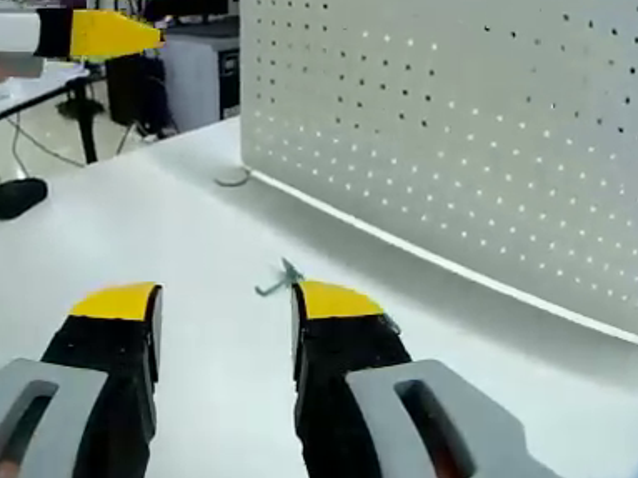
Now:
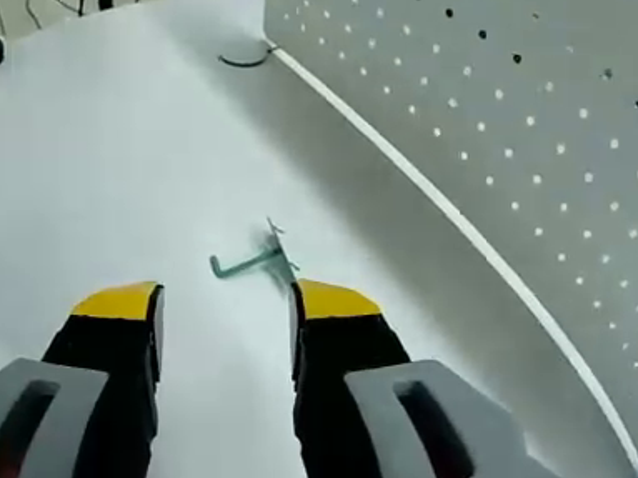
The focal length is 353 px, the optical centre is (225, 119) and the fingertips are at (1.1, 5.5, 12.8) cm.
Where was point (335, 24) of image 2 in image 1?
[294, 148]
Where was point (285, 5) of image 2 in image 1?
[256, 140]
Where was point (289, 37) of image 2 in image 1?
[262, 162]
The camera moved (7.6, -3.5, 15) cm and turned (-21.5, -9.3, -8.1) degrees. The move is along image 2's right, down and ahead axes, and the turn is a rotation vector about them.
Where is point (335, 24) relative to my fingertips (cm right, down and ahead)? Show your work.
Match in image 1: (294, 148)
Lens distortion: too large to triangulate
Depth ≈ 27.2 cm
Right of the camera ≈ 9.0 cm
Down from the camera ≈ -7.9 cm
From the fingertips = (right, down, depth) - fingertips = (9.0, -7.9, 27.2) - (1.1, 5.5, 12.8) = (7.9, -13.4, 14.4) cm
Would the fingertips close on that exact spot? no
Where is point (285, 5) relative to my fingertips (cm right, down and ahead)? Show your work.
Match in image 1: (256, 140)
Lens distortion: too large to triangulate
Depth ≈ 32.2 cm
Right of the camera ≈ 5.8 cm
Down from the camera ≈ -10.9 cm
From the fingertips = (right, down, depth) - fingertips = (5.8, -10.9, 32.2) - (1.1, 5.5, 12.8) = (4.7, -16.4, 19.4) cm
Would the fingertips close on that exact spot? no
